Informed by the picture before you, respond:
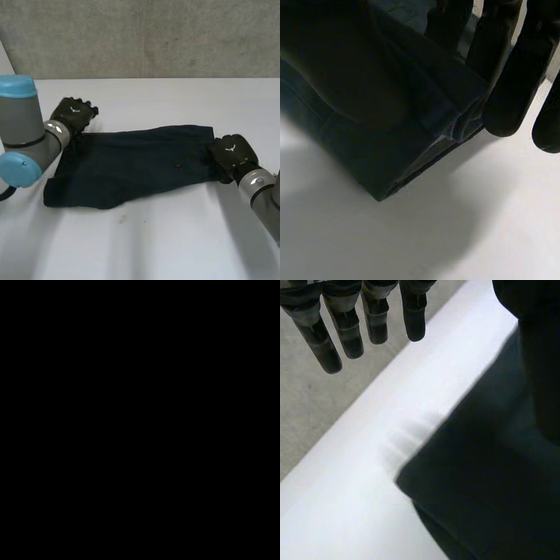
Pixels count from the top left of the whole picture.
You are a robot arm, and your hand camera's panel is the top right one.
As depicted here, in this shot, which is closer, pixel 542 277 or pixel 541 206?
pixel 542 277

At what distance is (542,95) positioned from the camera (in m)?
0.486

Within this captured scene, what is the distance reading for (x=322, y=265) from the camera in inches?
4.56

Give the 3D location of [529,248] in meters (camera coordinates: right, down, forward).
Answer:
(0.068, 0.067, 0.185)

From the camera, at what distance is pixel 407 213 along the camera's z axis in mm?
155

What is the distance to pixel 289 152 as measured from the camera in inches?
5.74

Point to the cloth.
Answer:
[385, 158]

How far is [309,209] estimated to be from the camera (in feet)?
0.425

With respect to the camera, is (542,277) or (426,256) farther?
(542,277)

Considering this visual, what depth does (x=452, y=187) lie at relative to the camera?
188 mm

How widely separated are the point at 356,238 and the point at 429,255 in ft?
0.116

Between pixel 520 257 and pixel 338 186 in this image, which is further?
pixel 520 257

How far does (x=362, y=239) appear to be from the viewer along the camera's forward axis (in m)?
0.132

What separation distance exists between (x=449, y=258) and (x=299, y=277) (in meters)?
0.068

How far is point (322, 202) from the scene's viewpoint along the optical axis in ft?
0.443

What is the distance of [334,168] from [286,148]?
0.023 meters

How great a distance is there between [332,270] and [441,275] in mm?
48

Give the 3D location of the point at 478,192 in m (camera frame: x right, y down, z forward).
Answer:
(0.038, 0.034, 0.199)
